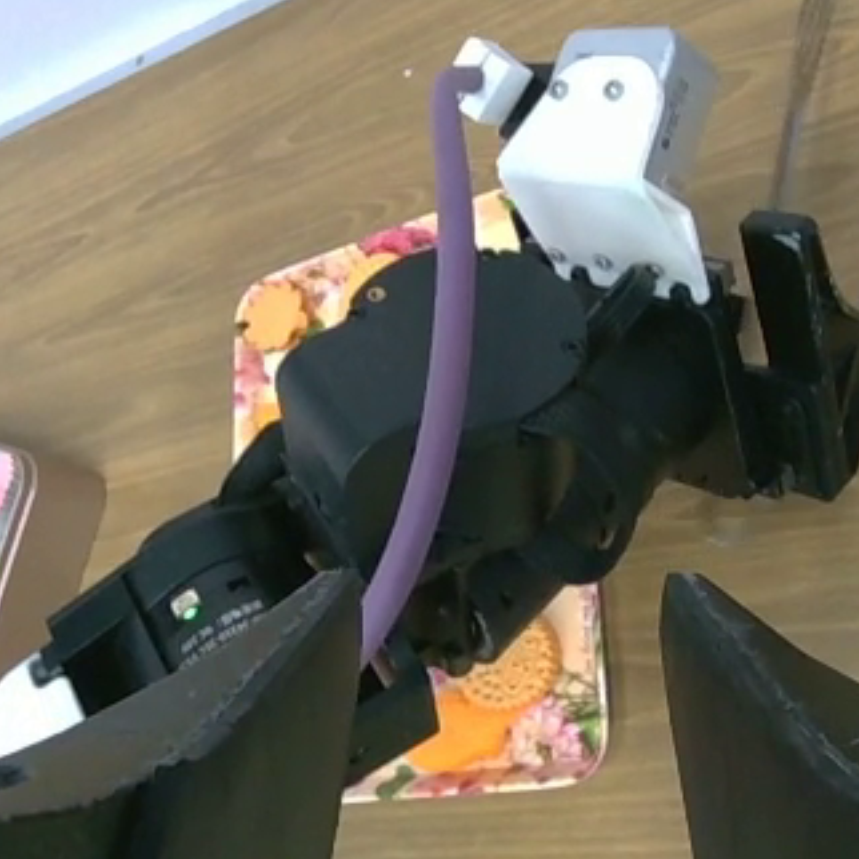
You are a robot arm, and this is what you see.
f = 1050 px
1. How far away does the tray seen at (542,748) sit from the point where this was shot? A rough figure will do.
474 mm.
2. Which way to the tray seen at (542,748) from the tool tip, left or right?
Right.
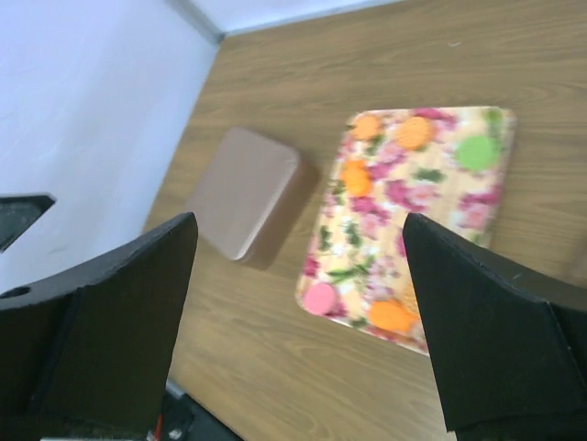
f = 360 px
3. How far away does the brown box seen at (248,199) sit from the point where this was shot? A rough figure will do.
581 mm.
4. Which way to the brown box seen at (248,199) from the tool tip, left or right?
Left.
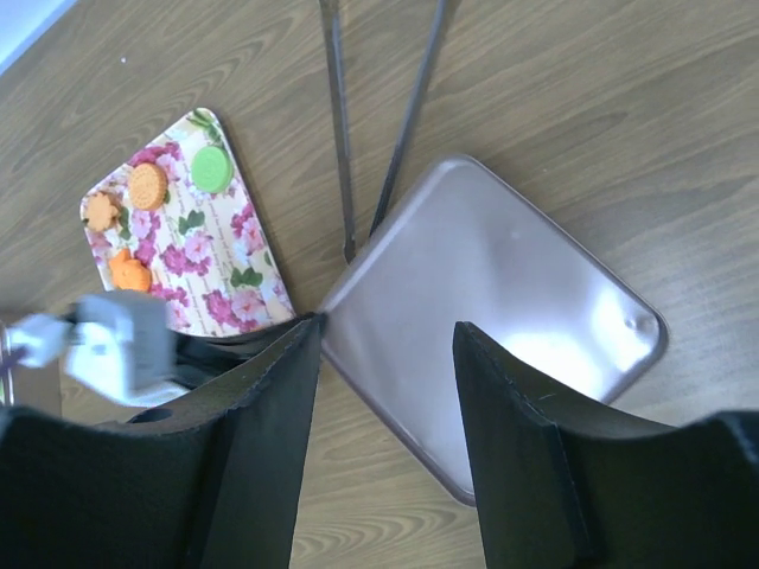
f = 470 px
5. How far away does the metal tray seen at (465,249) sit from the point where this was shot? A rough figure will do.
325 mm.
6. Which way to the metal tray seen at (465,249) from the tool tip, left or right?
Right.
